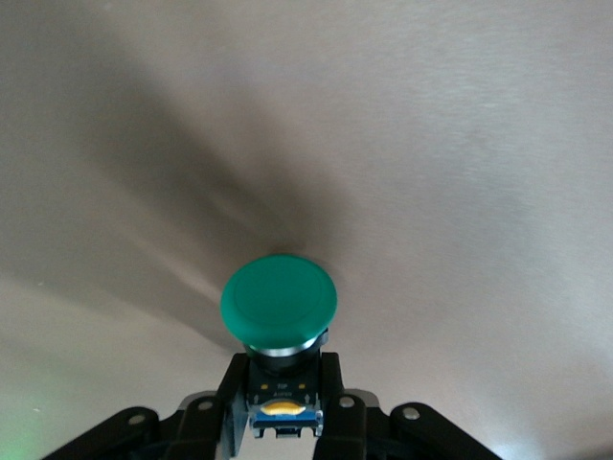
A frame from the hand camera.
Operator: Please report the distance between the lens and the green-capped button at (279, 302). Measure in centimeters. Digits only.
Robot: 12.3
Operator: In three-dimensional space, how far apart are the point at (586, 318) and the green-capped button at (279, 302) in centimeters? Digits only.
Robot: 15.3
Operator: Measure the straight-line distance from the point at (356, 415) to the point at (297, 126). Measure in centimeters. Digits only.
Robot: 8.7
